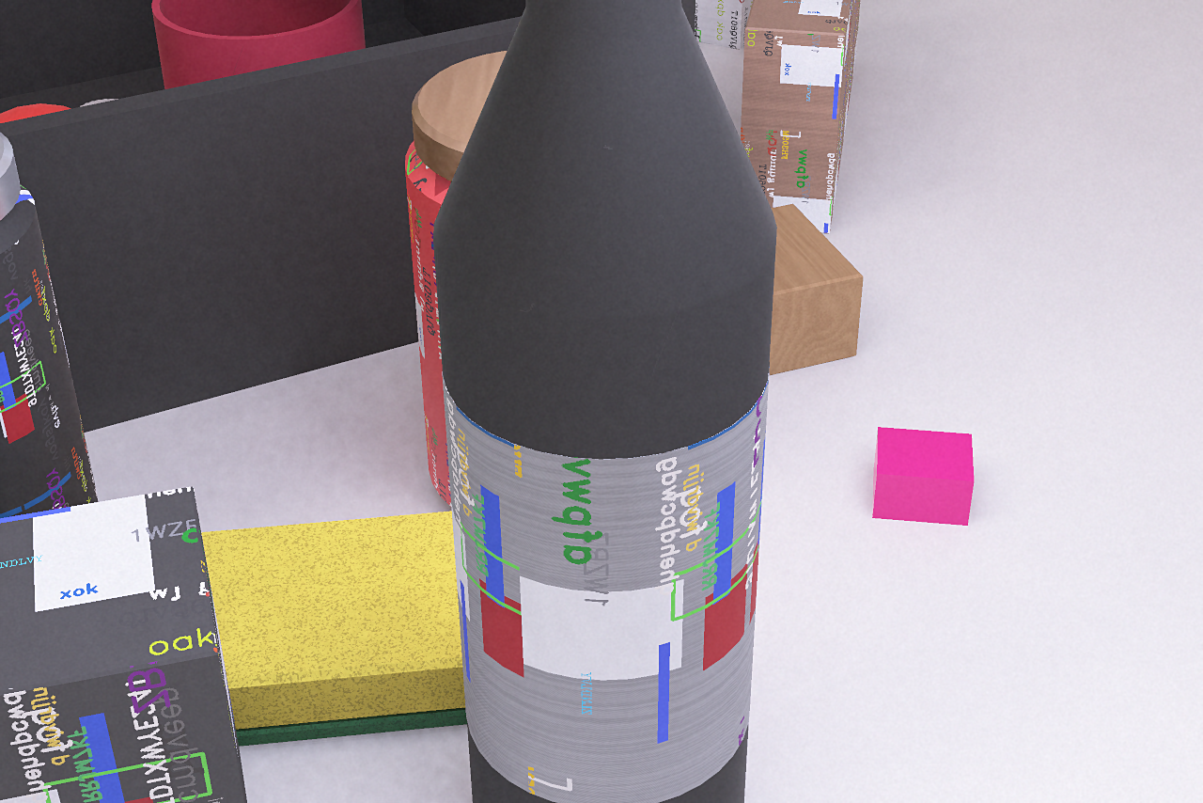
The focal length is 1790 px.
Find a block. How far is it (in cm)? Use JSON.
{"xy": [923, 476], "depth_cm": 59.5}
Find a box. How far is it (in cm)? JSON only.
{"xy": [798, 99], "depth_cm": 73.0}
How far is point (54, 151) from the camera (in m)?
0.589
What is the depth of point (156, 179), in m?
0.611
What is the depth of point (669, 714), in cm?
43.5
